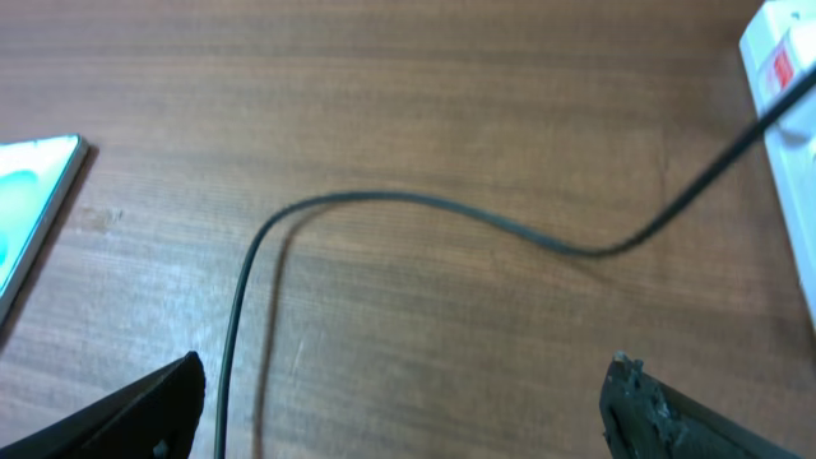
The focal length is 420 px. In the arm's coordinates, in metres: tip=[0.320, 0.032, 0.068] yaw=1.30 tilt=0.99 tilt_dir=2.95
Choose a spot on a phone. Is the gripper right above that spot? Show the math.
Phone: at (41, 163)
Spot straight below the gripper: (425, 423)
Gap right in the picture: about -0.237 m
Gap up in the picture: about 0.147 m
Picture right, in the arm's axes = (cos(yaw), sin(yaw)) = (cos(1.30), sin(1.30)) = (0.267, 0.964)
Picture up, in the arm's axes = (-sin(yaw), cos(yaw)) = (-0.964, 0.267)
Move = gap right * picture right + gap up * picture up = -0.237 * (0.267, 0.964) + 0.147 * (-0.964, 0.267) = (-0.205, -0.189) m
New position = tip + move = (0.320, 0.032) + (-0.205, -0.189) = (0.115, -0.157) m
Length of the move = sqrt((-0.205)^2 + (-0.189)^2) = 0.279 m
Lined up (within 0.02 m)? 0.279 >= 0.02, so no
